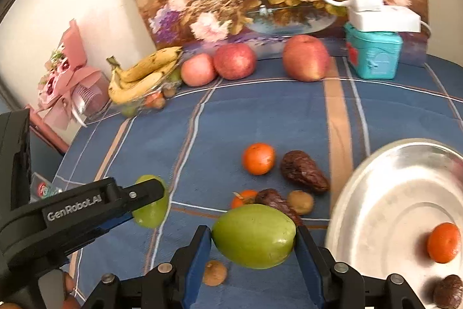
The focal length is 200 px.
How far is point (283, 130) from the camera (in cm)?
23.6
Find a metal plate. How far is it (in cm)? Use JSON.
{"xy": [412, 186], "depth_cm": 16.0}
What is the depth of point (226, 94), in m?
0.308
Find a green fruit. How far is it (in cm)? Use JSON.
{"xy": [255, 236], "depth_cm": 10.4}
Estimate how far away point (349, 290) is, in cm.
6.0
